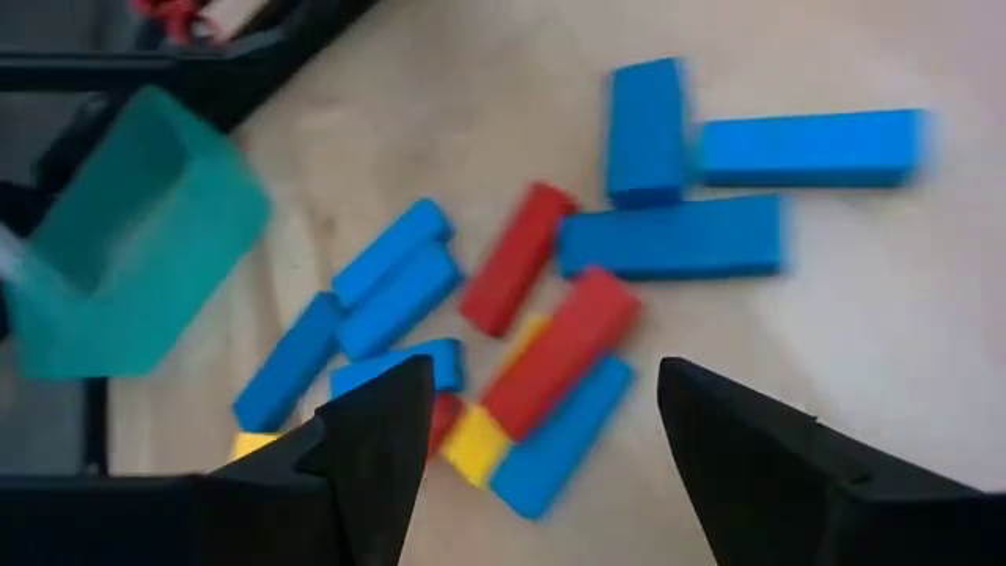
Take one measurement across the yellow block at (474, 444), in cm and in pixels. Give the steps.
True size ≈ 2.6 cm
Edge pixels: (452, 430), (500, 460)
Apparent size = √((500 − 452)² + (460 − 430)²) = 57 px
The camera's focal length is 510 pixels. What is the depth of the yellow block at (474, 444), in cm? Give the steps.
Depth = focal length × true size / apparent size = 510 × 2.6 / 57 = 23.3 cm
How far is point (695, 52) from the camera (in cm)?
23.9
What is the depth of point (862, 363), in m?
0.17
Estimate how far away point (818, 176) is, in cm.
19.2
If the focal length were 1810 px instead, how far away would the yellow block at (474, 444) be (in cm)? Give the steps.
Depth = focal length × true size / apparent size = 1810 × 2.6 / 57 = 82.6 cm
